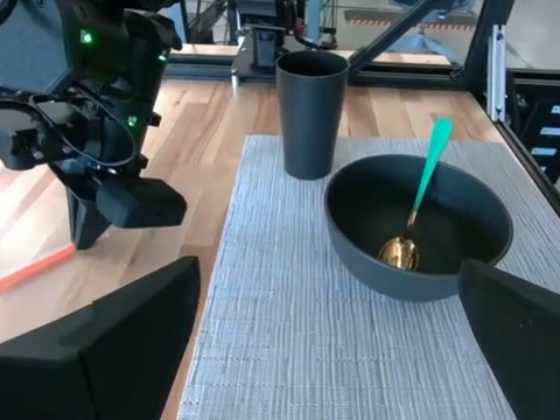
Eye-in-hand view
Operator: Compute the depth difference, the spot at (16,186) minus the spoon located at (427,175).
Robot: Around 12.1 centimetres.
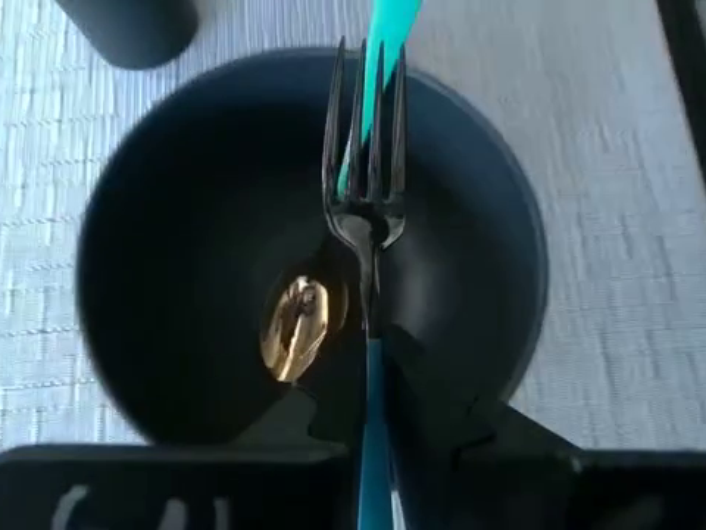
Operator: Compute the depth difference, the bowl located at (187,221) minus the spot at (399,393).
Robot: Around 10.8 centimetres.
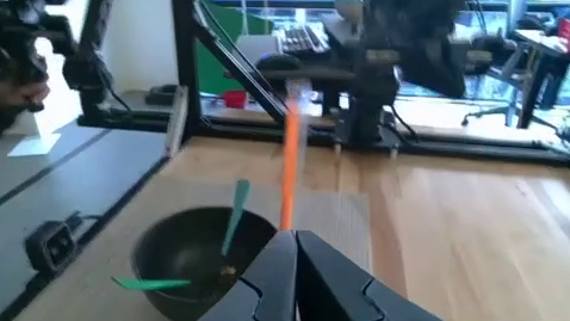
Operator: Compute the depth difference, the spot at (303,12) minus the orange utensil located at (290,167).
Robot: Around 332.2 centimetres.
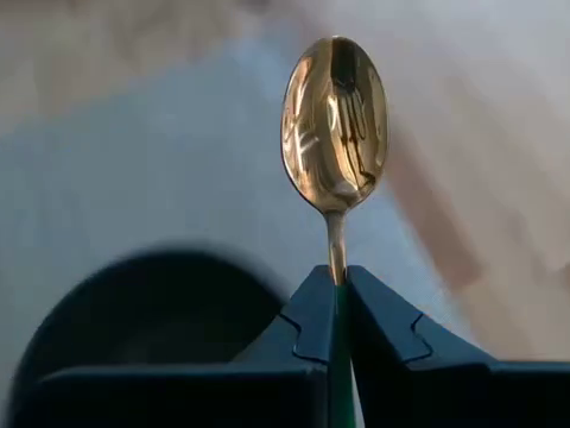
Operator: Compute the depth difference, the spot at (204,186) minus the gold spoon located at (334,119).
Robot: Around 19.3 centimetres.
